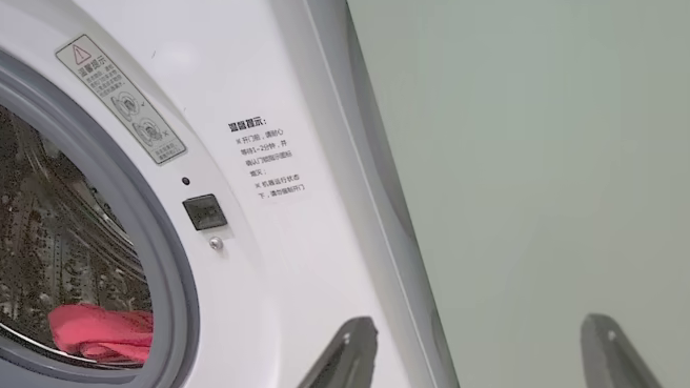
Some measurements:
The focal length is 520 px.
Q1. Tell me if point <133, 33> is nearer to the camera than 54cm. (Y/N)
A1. Y

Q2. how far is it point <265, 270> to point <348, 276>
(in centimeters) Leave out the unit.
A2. 6.6

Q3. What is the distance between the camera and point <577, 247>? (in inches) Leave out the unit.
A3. 12.7

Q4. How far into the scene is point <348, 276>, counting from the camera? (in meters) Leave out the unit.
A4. 0.355

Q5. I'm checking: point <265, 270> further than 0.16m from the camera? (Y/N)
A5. Y

